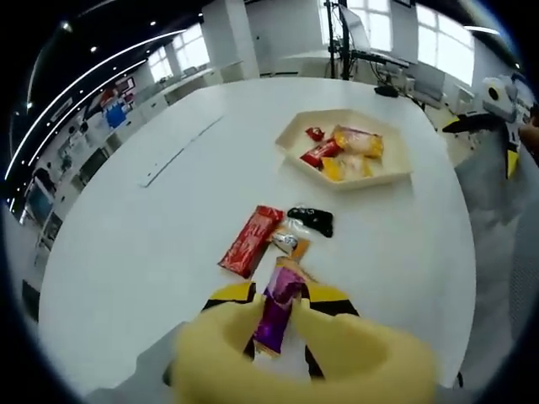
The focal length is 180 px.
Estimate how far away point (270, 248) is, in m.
0.176
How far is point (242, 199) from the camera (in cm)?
22.8
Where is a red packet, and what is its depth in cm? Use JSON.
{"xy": [242, 258], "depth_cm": 16.2}
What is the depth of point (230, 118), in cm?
41.5
